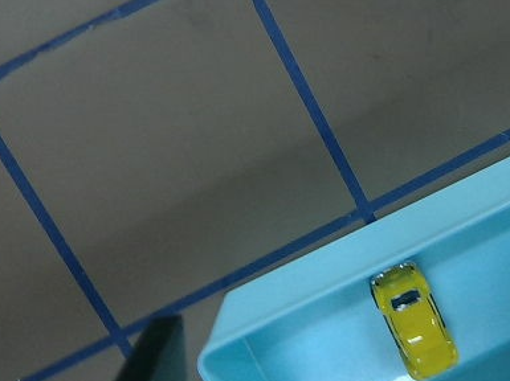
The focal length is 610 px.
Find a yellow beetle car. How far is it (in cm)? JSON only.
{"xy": [403, 296], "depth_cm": 50.6}
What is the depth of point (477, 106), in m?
0.521
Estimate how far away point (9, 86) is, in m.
0.491
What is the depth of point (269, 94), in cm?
50.8
